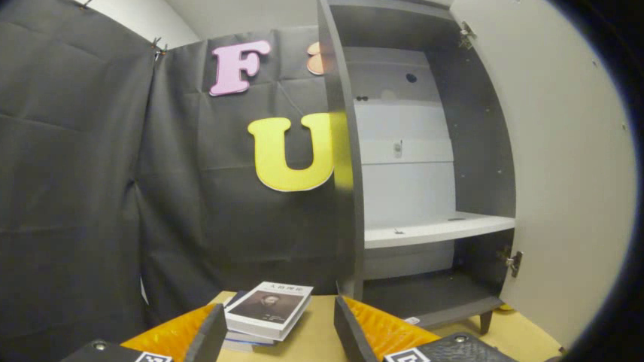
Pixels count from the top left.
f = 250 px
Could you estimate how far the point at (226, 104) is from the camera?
Roughly 905 millimeters.
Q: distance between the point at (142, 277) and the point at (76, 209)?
Roughly 458 millimeters.
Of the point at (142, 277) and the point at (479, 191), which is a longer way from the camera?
The point at (142, 277).
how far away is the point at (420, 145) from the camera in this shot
Roughly 686 millimeters.
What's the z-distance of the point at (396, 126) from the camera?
Roughly 692 millimeters.
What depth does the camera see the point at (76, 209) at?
Roughly 456 millimeters.
